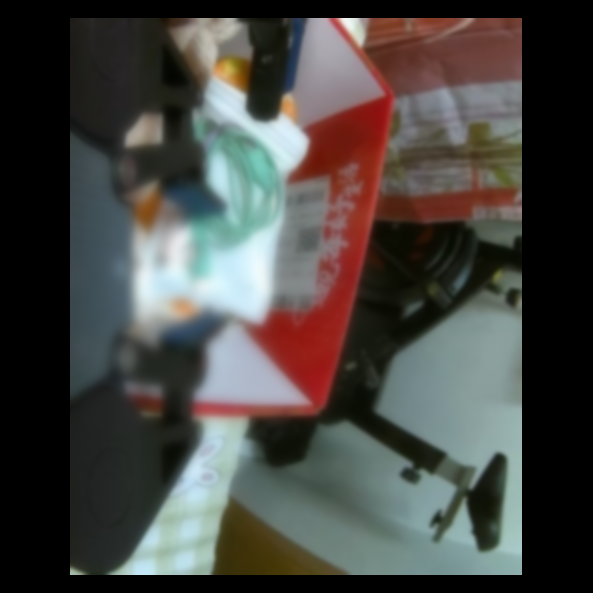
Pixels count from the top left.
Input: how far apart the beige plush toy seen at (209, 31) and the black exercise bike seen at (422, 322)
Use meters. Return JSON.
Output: {"answer_m": 0.836}
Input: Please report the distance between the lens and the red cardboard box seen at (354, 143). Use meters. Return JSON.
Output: {"answer_m": 0.273}
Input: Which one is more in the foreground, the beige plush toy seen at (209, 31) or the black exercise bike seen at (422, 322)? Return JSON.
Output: {"answer": "beige plush toy"}
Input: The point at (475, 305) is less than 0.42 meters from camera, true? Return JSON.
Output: {"answer": false}
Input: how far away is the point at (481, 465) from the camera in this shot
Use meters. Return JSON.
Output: {"answer_m": 0.757}
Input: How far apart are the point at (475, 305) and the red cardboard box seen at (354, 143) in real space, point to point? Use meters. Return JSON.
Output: {"answer_m": 0.964}
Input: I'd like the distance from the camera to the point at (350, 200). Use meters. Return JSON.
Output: {"answer_m": 0.260}
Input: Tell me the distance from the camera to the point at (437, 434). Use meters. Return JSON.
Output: {"answer_m": 0.892}
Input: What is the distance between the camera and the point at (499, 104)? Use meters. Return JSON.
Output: {"answer_m": 0.443}
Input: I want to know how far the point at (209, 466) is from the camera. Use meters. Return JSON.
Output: {"answer_m": 0.315}
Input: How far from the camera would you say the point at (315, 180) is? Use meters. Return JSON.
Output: {"answer_m": 0.289}
